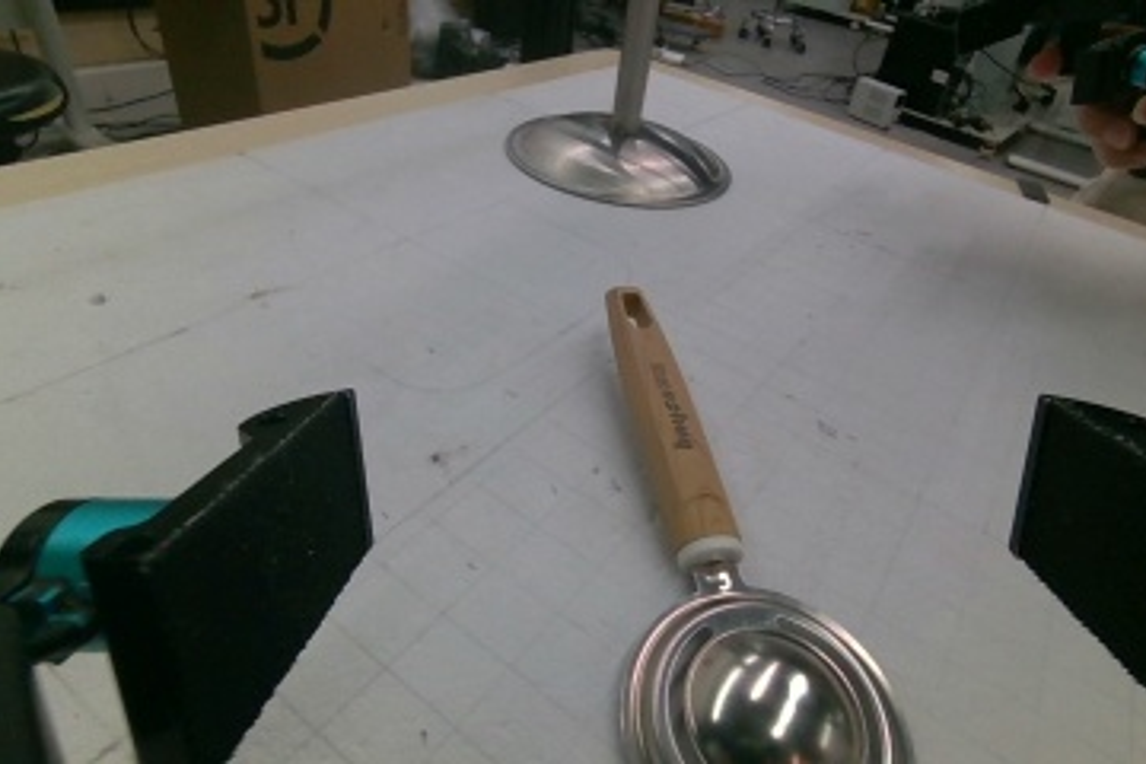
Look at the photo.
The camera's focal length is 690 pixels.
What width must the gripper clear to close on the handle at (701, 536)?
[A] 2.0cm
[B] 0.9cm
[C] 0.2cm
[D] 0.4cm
[A]
